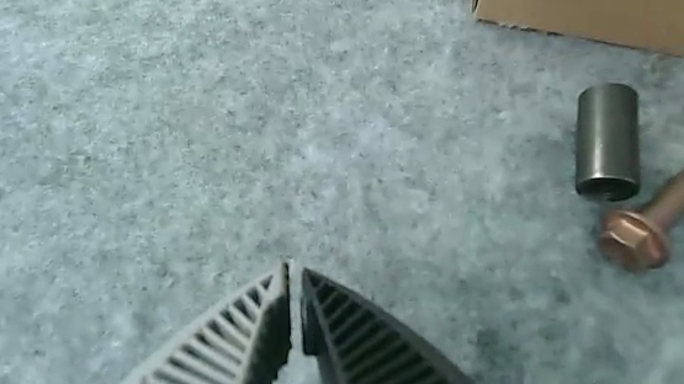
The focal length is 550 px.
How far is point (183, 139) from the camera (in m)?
0.20
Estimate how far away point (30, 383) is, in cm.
17.5
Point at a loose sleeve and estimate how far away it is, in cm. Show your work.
Position in the image: (606, 138)
Opposite edges: (607, 83), (607, 201)
Apparent size = 201 - 83 = 118 px
True size ≈ 3.7 cm
Distance from the camera = focal length · true size / apparent size = 550 · 3.7 / 118 = 17.2 cm
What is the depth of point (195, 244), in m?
0.19
